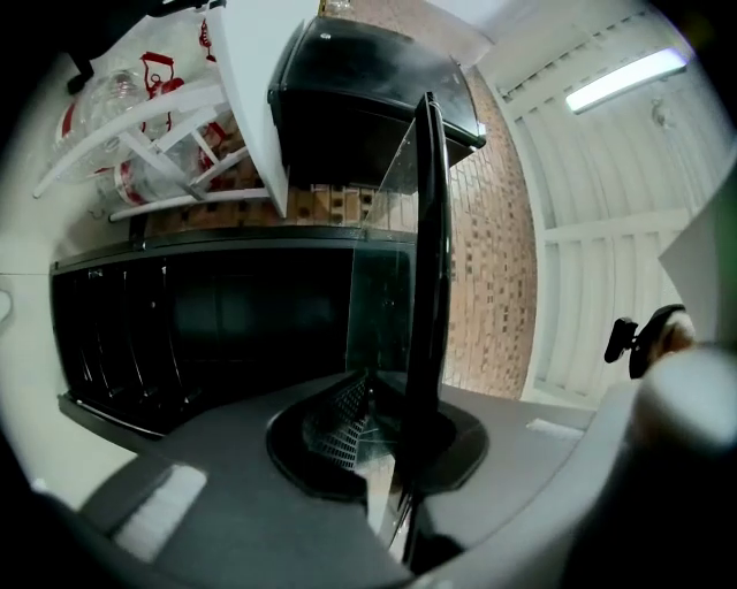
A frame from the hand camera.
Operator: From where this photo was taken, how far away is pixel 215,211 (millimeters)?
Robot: I'd say 462mm.
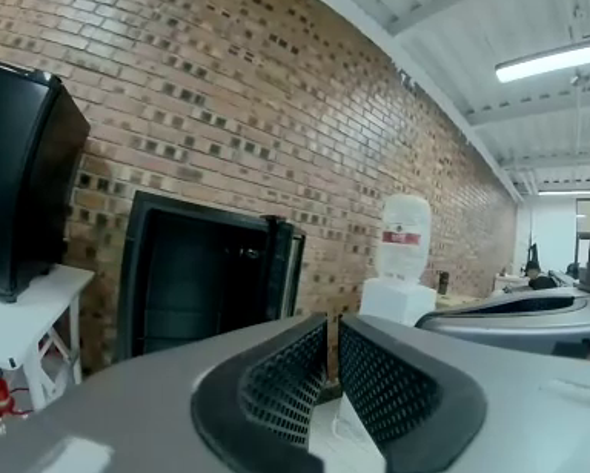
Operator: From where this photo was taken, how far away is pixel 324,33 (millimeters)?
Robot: I'd say 1043mm.
